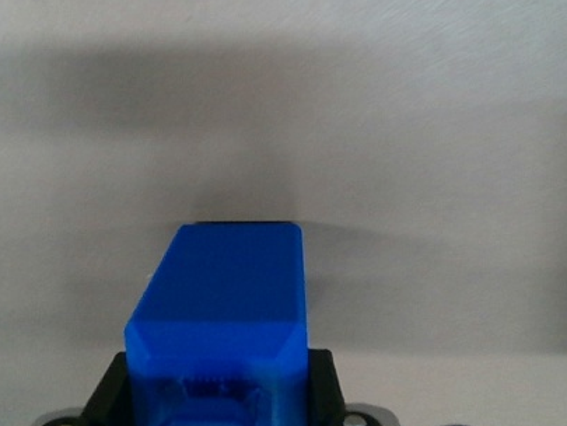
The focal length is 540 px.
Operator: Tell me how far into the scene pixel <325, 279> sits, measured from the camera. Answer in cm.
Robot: About 21.0 centimetres
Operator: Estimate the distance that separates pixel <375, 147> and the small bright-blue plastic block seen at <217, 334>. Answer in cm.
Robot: About 9.5 centimetres
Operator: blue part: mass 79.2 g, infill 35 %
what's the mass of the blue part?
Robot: The blue part's mass is 79.2 g.
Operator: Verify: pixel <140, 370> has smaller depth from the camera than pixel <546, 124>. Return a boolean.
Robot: True
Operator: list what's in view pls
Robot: A blue plastic part, black pieces beside it, and a plain greyish surface with shadows.
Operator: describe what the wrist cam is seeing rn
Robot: A blue plastic part with black pieces on either side pokes in from the bottom edge, probably the gripper itself. Behind it is a plain greyish-beige surface with soft, blurry shadows across it. Nothing else is lying on the visible part of that surface.
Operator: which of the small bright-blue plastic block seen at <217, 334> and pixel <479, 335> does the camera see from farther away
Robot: Pixel <479, 335>
